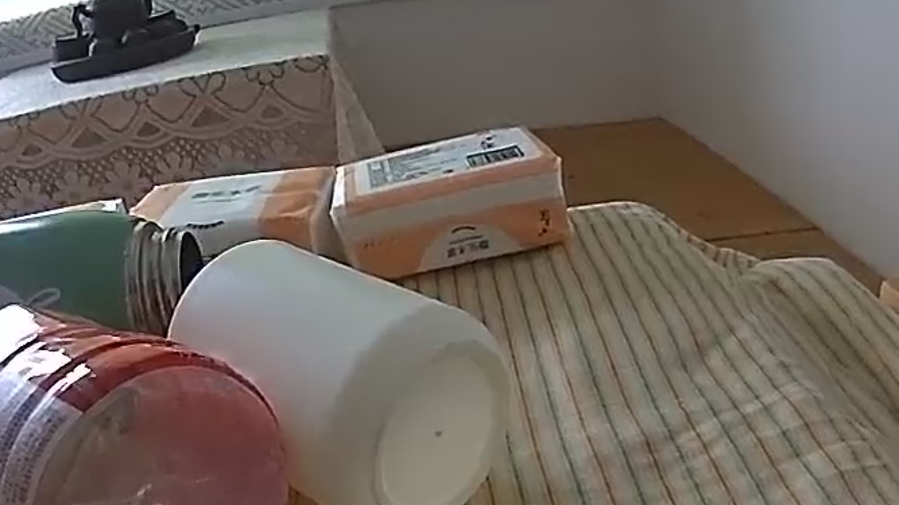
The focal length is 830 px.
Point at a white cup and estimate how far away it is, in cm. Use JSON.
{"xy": [352, 381], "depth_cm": 23.0}
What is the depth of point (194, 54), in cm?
132.3
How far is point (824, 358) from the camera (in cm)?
31.8
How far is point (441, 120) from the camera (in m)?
1.945
